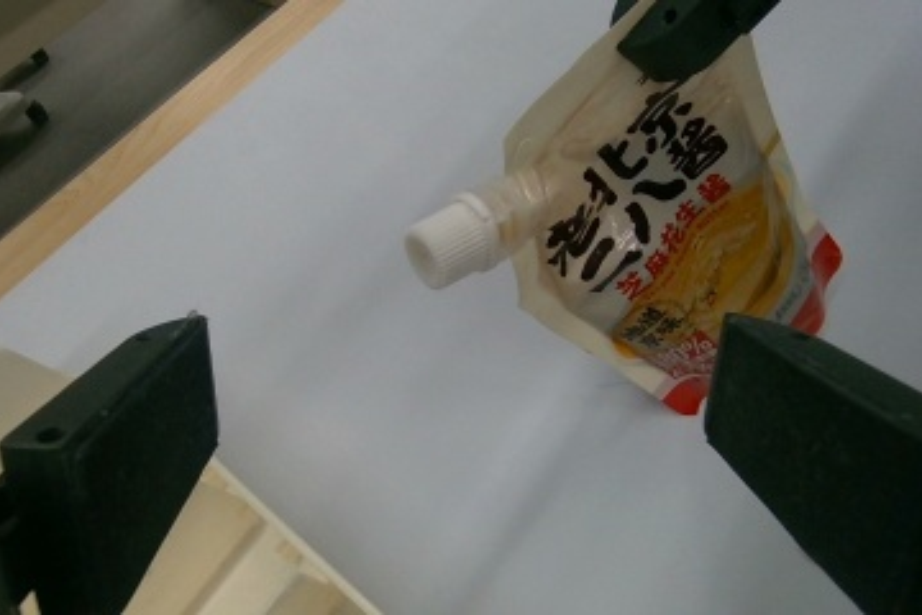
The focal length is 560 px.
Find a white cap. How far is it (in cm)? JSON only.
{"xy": [454, 242], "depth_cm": 14.0}
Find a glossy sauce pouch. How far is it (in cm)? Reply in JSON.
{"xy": [654, 224], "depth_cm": 16.6}
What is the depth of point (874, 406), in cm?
6.5
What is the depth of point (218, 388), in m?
0.283
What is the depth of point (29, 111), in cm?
147.0
